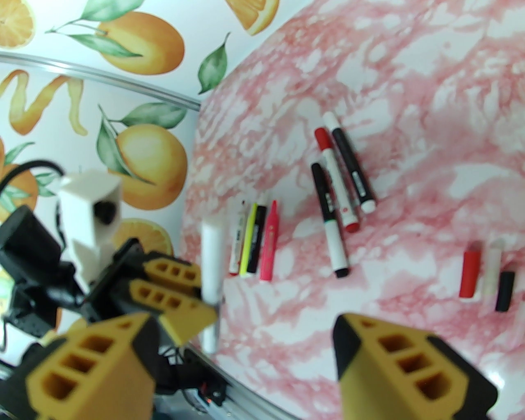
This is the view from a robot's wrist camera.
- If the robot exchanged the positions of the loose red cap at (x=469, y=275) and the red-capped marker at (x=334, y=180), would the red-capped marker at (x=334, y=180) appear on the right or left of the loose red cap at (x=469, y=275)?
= right
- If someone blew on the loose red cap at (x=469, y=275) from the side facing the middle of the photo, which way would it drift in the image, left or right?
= right
